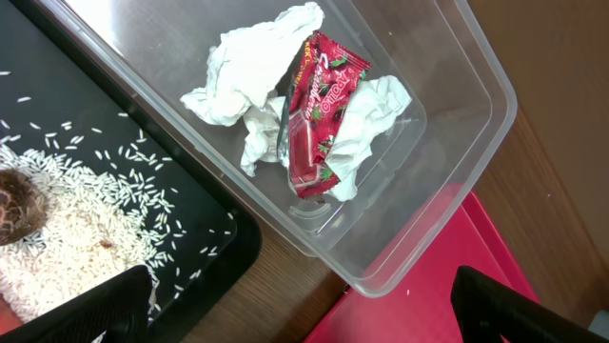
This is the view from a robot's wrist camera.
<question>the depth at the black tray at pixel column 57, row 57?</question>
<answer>202 mm</answer>
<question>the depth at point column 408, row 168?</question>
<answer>301 mm</answer>
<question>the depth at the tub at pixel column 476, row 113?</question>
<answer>250 mm</answer>
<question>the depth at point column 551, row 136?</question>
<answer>421 mm</answer>
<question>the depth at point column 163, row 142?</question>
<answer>229 mm</answer>
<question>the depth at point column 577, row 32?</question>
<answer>424 mm</answer>
